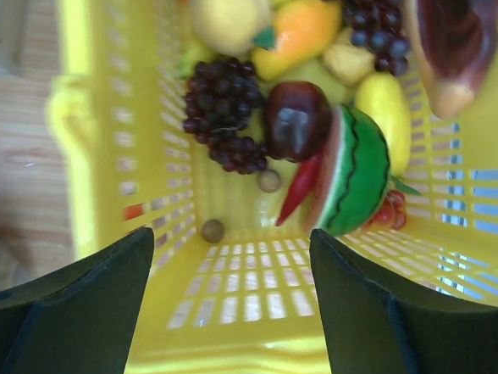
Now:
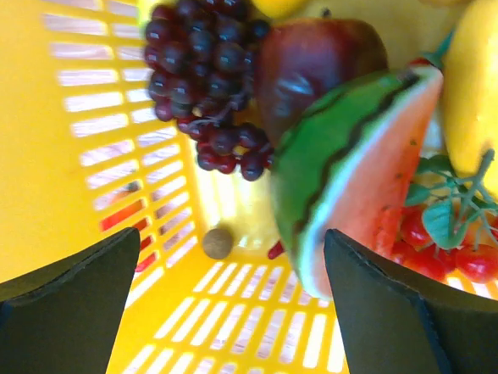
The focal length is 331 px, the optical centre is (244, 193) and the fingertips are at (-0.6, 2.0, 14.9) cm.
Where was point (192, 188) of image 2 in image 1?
[195, 188]
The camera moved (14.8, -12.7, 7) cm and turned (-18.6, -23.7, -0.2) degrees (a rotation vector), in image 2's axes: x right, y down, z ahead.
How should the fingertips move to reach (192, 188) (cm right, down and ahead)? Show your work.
In image 1: (195, 188)
Lens distortion: small
With the camera's turn undone = (195, 188) rotated by (18.6, 23.7, 0.2) degrees = (337, 73)
Parallax in x = 337 − 192 = 145 px
Pixels from centre = 337 − 244 = 93 px
Depth = (focal length × move right − pixels from centre × move ahead) ÷ parallax = (331 × 14.8 − 93 × 7) ÷ 145 = (4898.8 − 651) ÷ 145 = 4247.8 ÷ 145 = 29.3 cm
Right of the camera = (x − centre x) × depth ÷ focal length = (192 − 244) × 29.3 ÷ 331 = -4.6 cm
Down from the camera = (y − centre y) × depth ÷ focal length = (188 − 193) × 29.3 ÷ 331 = -0.4 cm
Offset = (right, down, depth) − fingertips = (-4.6, -0.4, 29.3) − (-0.6, 2.0, 14.9) = (-4.0, -2.4, 14.4) cm
Between the fingers? no
